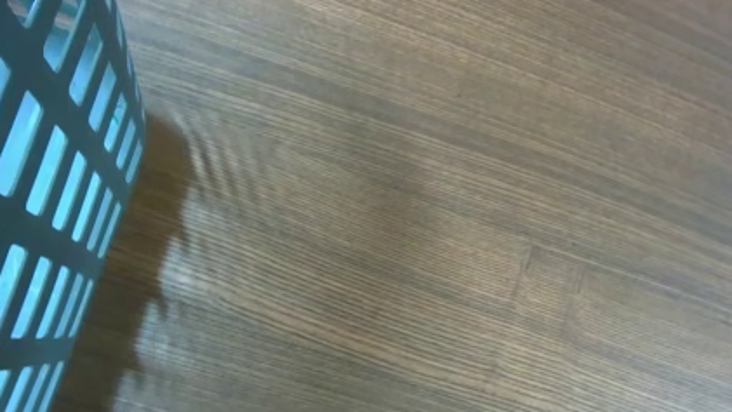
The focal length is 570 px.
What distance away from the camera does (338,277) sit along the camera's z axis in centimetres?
31.9

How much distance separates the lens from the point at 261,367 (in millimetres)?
300

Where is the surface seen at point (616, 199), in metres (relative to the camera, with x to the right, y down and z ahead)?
(0.163, -0.005, 0.356)

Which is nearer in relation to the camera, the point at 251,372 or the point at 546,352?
the point at 251,372

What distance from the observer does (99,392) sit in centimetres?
28.7

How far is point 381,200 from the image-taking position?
33.4 centimetres

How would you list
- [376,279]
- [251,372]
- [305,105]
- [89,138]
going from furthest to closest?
[305,105]
[376,279]
[251,372]
[89,138]

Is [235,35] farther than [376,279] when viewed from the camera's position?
Yes

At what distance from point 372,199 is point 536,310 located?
11.8cm

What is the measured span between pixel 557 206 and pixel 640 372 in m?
0.12

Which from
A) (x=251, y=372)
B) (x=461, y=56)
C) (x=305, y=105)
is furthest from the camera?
(x=461, y=56)

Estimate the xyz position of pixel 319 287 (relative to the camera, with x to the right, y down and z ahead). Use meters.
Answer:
(-0.026, 0.046, 0.316)

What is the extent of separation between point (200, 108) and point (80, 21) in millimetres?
146

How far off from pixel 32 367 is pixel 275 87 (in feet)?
0.64

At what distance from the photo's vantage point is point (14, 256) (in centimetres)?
18.0

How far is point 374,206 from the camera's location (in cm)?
33.3

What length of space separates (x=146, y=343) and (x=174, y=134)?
0.381 feet

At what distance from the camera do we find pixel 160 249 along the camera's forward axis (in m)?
0.31

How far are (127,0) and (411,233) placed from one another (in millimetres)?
214

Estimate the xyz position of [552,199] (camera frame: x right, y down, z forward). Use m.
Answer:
(0.118, -0.004, 0.350)

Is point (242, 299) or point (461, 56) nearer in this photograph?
point (242, 299)

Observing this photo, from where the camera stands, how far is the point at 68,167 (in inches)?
8.22

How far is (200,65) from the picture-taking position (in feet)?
1.12
